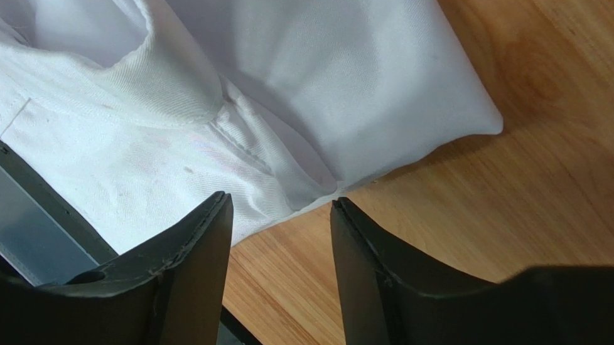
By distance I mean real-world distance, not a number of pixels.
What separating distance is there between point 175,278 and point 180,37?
7.2 centimetres

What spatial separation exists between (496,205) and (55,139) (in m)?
0.191

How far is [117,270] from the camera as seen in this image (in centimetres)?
7.8

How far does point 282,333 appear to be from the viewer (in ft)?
0.914

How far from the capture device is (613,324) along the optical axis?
3.3 centimetres

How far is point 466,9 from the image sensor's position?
0.103 metres

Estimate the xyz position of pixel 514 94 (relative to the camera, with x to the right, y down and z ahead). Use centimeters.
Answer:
(5.5, -2.1, 11.0)

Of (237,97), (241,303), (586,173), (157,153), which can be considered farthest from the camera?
(241,303)

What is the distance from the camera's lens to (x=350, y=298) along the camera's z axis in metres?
0.112

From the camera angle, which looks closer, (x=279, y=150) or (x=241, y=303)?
(x=279, y=150)

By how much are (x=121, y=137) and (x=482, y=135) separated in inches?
5.49

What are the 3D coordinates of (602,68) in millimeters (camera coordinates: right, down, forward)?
(69, -24, 97)

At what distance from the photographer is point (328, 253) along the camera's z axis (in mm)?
197

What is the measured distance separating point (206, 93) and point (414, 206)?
0.084 m

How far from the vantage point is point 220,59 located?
13.9 centimetres

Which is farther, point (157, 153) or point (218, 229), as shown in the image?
point (157, 153)

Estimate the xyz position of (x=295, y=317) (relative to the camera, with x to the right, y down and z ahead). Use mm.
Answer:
(-8, 90, 255)

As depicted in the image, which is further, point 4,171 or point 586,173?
point 4,171

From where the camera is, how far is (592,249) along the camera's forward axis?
127 millimetres

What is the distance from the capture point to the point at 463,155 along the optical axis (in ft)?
0.424

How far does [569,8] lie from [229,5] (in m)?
0.094

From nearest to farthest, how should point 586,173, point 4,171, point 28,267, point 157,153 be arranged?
point 586,173
point 157,153
point 4,171
point 28,267
